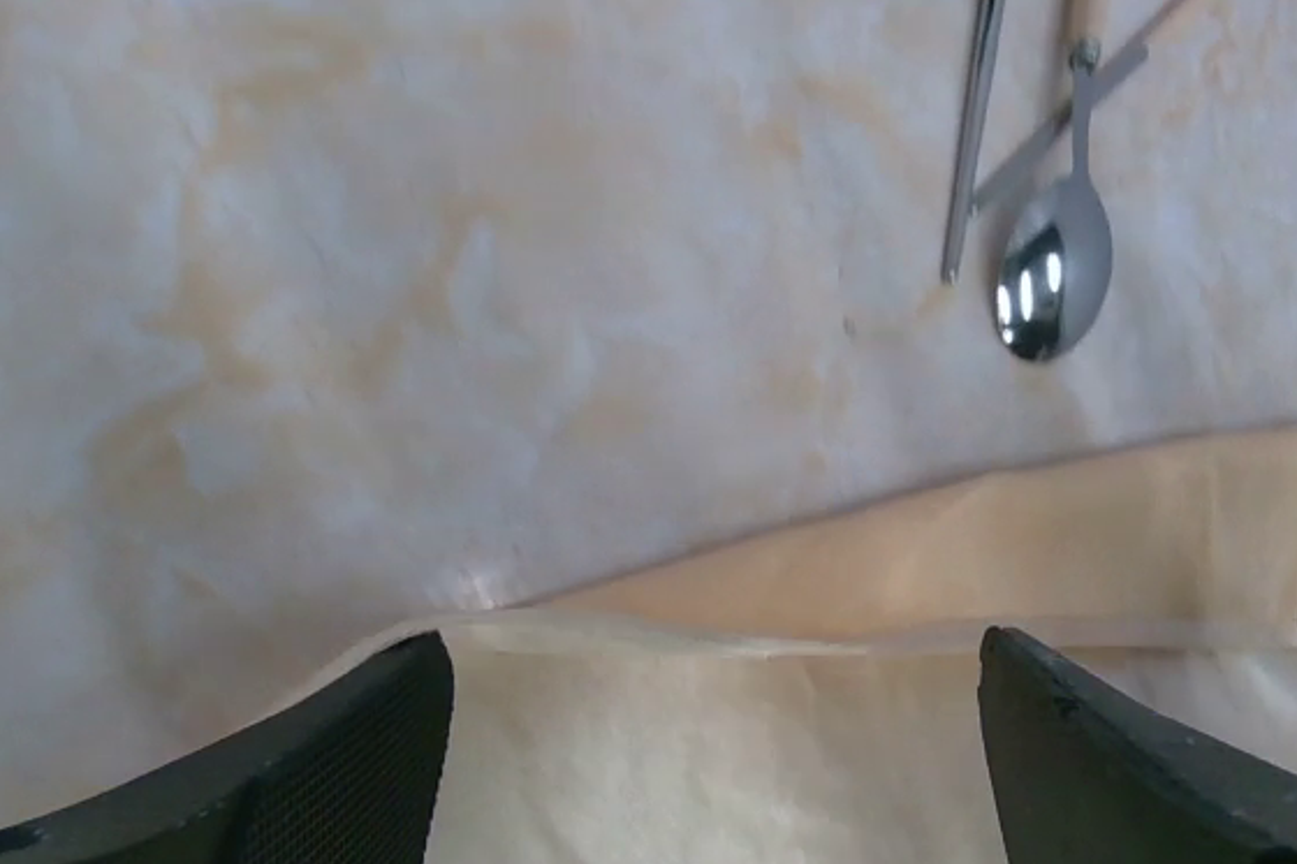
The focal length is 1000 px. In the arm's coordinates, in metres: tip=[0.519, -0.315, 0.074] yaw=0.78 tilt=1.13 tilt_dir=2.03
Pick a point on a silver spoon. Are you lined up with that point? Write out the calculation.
Silver spoon: pixel (1057, 260)
Spot straight below the gripper: (572, 663)
Error right in the picture ≈ 0.144 m
Error up in the picture ≈ 0.114 m
Picture right, in the arm's axes = (cos(yaw), sin(yaw)) = (cos(0.78), sin(0.78)) = (0.711, 0.703)
Picture up, in the arm's axes = (-sin(yaw), cos(yaw)) = (-0.703, 0.711)
Move = error right × picture right + error up × picture up = 0.144 × (0.711, 0.703) + 0.114 × (-0.703, 0.711) = (0.022, 0.182) m
Target = tip + move = (0.519, -0.315) + (0.022, 0.182) = (0.541, -0.133) m
Length of the move = √(0.022² + 0.182²) = 0.183 m
Lined up (within 0.02 m)? 0.183 ≥ 0.02, so no
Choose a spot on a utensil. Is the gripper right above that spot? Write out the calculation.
Utensil: pixel (990, 15)
Spot straight below the gripper: (572, 663)
Error right in the picture ≈ 0.117 m
Error up in the picture ≈ 0.178 m
Picture right, in the arm's axes = (cos(yaw), sin(yaw)) = (cos(0.78), sin(0.78)) = (0.711, 0.703)
Picture up, in the arm's axes = (-sin(yaw), cos(yaw)) = (-0.703, 0.711)
Move = error right × picture right + error up × picture up = 0.117 × (0.711, 0.703) + 0.178 × (-0.703, 0.711) = (-0.042, 0.209) m
Target = tip + move = (0.519, -0.315) + (-0.042, 0.209) = (0.477, -0.106) m
Length of the move = √((-0.042)² + 0.209²) = 0.213 m
Lined up (within 0.02 m)? 0.213 ≥ 0.02, so no
